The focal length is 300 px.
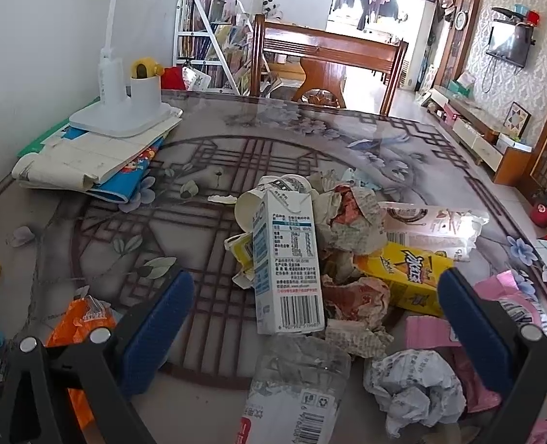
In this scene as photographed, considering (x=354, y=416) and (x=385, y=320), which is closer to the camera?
(x=354, y=416)

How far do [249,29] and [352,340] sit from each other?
1821mm

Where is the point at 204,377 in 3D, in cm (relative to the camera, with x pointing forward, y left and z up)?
(20.9, 5.8, -12.3)

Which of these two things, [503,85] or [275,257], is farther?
[503,85]

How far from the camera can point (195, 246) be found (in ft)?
1.039

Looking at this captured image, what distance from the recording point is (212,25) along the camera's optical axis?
935 mm

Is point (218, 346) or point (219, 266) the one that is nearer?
point (218, 346)

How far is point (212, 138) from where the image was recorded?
0.509 metres

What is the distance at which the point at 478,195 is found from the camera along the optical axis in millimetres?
450

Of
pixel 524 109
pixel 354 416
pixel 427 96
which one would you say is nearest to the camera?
pixel 354 416

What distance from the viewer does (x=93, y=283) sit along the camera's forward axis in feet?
0.847

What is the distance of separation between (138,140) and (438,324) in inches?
18.17

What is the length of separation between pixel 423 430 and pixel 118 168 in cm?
44.7

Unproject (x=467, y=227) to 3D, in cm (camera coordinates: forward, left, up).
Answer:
(27.8, -20.9, -1.2)

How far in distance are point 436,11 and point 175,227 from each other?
539.9 cm

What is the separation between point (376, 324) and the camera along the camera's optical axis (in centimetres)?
22.0

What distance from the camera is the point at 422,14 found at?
3.600 metres

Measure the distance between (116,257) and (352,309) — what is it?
0.240m

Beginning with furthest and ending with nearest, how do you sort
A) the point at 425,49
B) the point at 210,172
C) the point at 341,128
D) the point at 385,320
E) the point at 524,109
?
the point at 425,49 > the point at 524,109 > the point at 341,128 > the point at 210,172 > the point at 385,320

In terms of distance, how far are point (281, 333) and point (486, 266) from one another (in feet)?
0.961

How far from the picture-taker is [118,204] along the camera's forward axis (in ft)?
1.159

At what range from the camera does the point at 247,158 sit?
467 mm

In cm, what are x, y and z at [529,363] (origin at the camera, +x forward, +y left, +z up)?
(4.7, -6.0, -3.8)
